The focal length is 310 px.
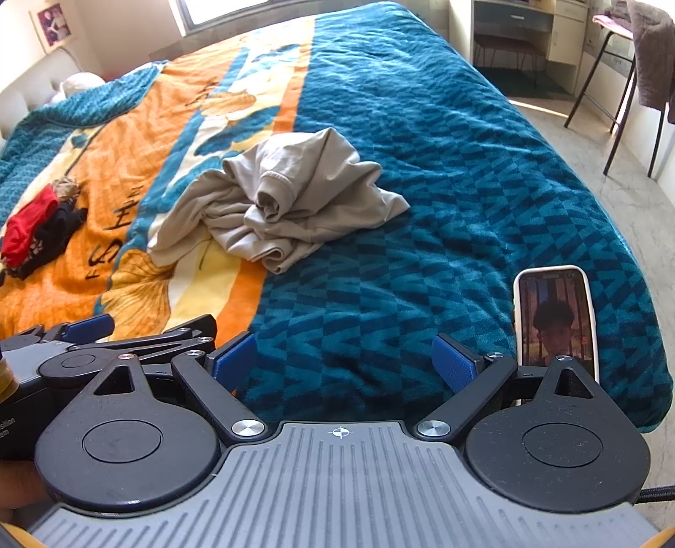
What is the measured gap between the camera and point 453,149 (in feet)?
1.46

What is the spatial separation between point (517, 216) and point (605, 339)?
18.6cm

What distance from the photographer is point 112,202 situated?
56.8cm

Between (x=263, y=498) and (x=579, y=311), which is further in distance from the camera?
(x=579, y=311)

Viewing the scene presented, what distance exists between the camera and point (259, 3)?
1.60m

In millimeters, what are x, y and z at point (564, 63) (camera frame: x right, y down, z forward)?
(1644, -1520, 1544)

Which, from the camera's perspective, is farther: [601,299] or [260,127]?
[260,127]

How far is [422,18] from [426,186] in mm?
2117

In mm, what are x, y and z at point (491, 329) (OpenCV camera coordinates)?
(139, 59, 271)

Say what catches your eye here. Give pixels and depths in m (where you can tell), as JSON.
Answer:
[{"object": "phone", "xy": [554, 321], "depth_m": 0.257}, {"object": "crumpled beige garment", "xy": [279, 202]}]

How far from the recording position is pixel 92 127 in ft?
3.30

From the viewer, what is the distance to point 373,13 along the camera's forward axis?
1089mm

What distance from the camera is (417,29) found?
853 millimetres

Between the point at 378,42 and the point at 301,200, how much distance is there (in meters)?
0.84

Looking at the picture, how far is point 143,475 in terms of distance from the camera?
0.122ft

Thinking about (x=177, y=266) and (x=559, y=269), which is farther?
(x=177, y=266)

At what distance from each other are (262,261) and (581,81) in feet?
8.20

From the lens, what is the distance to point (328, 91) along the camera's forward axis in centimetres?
64.3
